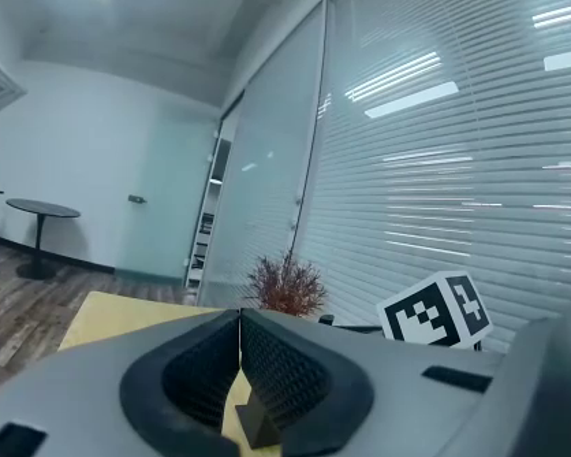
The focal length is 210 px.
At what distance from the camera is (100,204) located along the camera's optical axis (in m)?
1.817

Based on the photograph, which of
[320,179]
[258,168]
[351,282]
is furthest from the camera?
[258,168]

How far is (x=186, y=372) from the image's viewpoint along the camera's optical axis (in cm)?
7.9

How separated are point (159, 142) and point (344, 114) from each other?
7.690 feet

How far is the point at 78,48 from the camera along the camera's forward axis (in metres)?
1.234

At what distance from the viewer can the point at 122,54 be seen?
5.269 ft

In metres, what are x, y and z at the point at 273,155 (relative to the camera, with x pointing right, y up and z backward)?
(-0.052, 0.376, -1.019)

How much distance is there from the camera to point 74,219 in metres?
1.666

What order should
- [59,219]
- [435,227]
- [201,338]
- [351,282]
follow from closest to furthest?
[201,338] → [435,227] → [351,282] → [59,219]

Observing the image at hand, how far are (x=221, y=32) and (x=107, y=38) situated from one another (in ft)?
5.522

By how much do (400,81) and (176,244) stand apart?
262.2 cm

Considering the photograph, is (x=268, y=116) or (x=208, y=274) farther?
(x=208, y=274)

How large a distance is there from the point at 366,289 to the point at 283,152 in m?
0.691

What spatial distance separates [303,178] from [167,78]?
2691mm

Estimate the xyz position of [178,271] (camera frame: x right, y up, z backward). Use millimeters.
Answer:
(-1367, -593, -2431)

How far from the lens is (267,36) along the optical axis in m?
1.426

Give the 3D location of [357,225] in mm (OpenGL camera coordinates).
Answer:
(208, 8, -602)

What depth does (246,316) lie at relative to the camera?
0.308 feet

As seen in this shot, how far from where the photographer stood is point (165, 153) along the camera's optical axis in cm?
214.6

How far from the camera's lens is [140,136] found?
1.944 meters

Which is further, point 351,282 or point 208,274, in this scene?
point 208,274

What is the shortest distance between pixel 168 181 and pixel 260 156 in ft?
5.474

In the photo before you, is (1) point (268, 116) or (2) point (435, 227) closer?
(2) point (435, 227)
